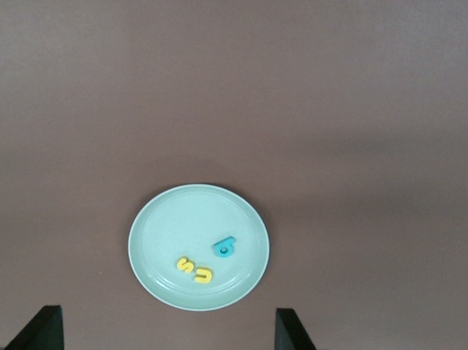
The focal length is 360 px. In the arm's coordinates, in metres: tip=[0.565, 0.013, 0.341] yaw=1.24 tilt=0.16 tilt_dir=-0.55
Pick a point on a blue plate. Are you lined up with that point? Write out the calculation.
Blue plate: at (186, 221)
Spot straight below the gripper: (194, 161)
Error right in the image: about -0.012 m
Error up in the image: about -0.086 m
Image right, in the arm's axes = (cos(yaw), sin(yaw)) = (cos(1.24), sin(1.24)) = (0.325, 0.946)
Image up, in the arm's axes = (-sin(yaw), cos(yaw)) = (-0.946, 0.325)
Move = error right * image right + error up * image up = -0.012 * (0.325, 0.946) + (-0.086) * (-0.946, 0.325) = (0.077, -0.039) m
New position = tip + move = (0.565, 0.013) + (0.077, -0.039) = (0.642, -0.026) m
Distance to move = sqrt(0.077^2 + (-0.039)^2) = 0.086 m
Lined up (within 0.02 m)? 0.086 >= 0.02, so no
